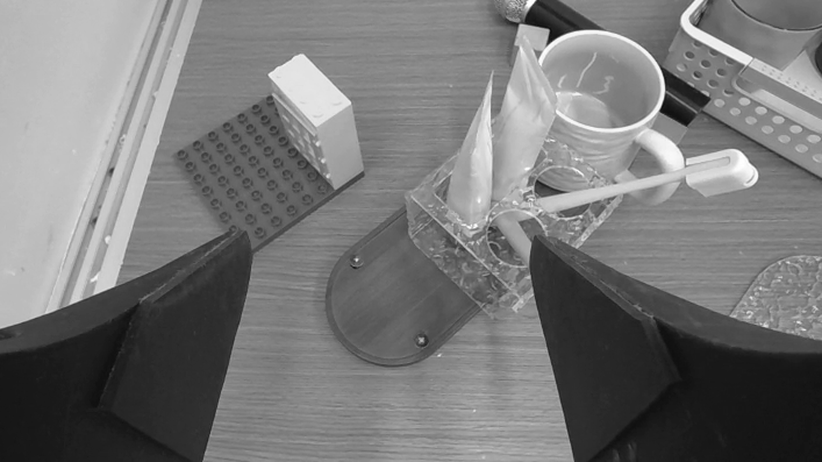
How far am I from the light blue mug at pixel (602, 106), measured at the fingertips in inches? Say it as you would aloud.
Thirteen inches
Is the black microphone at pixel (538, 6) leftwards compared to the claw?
No
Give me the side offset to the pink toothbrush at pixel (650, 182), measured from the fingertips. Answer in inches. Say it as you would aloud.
Right: six inches
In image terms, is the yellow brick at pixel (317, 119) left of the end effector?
Yes
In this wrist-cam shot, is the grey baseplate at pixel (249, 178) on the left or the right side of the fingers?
Left
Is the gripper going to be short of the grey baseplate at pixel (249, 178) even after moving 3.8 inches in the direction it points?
Yes
